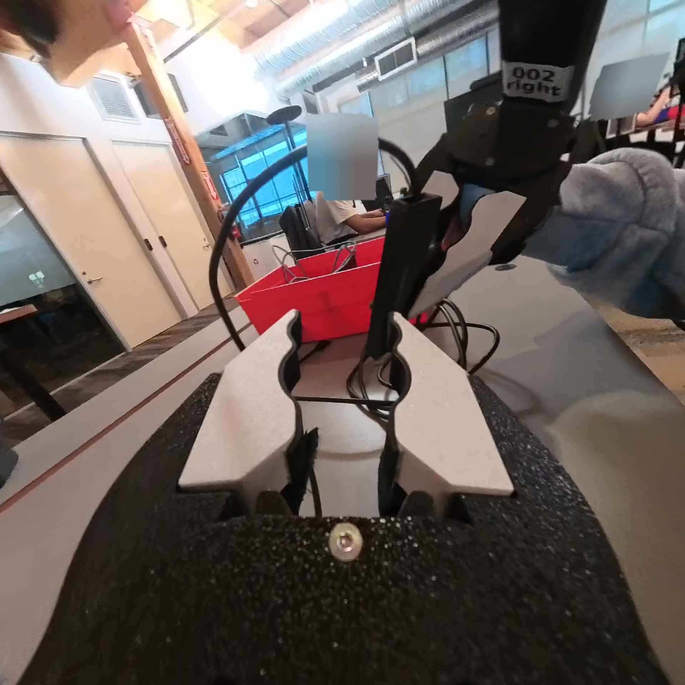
Input: Determine whether the surface at (85, 464) is located at a distance greater than 0.2 metres from the camera.
Output: yes
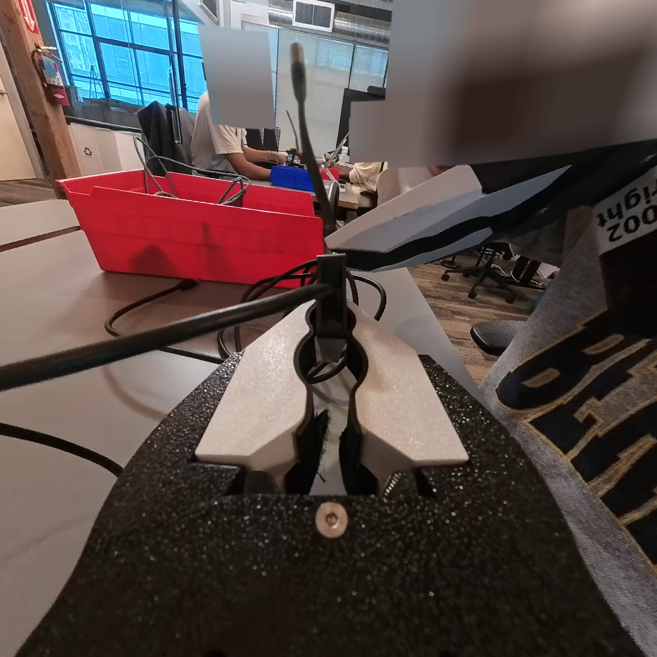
Input: Determine whether the surface at (582, 384) is located at a distance greater than 0.5 metres from the camera.
Output: no
